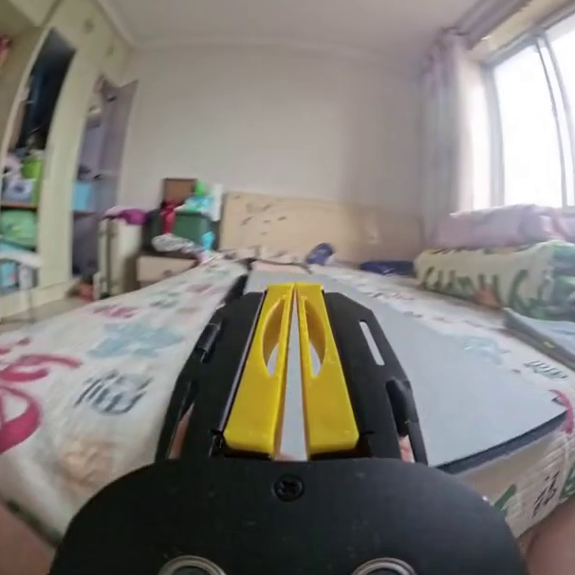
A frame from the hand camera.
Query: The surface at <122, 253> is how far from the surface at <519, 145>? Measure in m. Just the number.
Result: 4.321
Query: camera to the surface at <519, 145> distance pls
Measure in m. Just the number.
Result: 1.776
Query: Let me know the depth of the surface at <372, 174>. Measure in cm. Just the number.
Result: 312.6
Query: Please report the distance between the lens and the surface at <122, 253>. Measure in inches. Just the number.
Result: 102.5
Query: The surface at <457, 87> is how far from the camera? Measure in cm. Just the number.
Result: 202.7
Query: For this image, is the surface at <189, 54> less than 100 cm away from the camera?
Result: no
